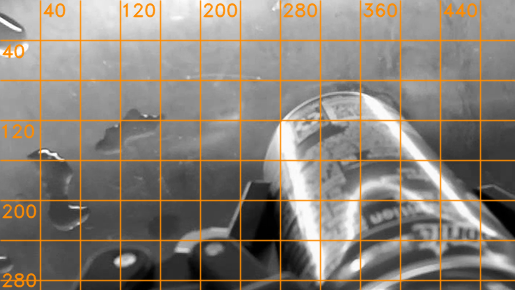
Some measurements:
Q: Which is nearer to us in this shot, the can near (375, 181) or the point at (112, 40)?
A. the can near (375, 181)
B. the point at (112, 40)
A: A
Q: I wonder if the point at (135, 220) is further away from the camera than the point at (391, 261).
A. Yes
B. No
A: A
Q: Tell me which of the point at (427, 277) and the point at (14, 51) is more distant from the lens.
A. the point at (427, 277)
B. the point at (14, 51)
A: B
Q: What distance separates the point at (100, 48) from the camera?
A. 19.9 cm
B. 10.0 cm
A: A
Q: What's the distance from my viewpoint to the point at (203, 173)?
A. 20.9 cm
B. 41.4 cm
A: A
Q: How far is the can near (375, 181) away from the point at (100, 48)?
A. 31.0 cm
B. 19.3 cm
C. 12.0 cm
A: C
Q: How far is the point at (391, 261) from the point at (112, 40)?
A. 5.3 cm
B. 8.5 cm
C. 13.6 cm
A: C
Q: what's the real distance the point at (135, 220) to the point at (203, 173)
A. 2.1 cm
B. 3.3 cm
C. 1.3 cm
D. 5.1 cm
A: B
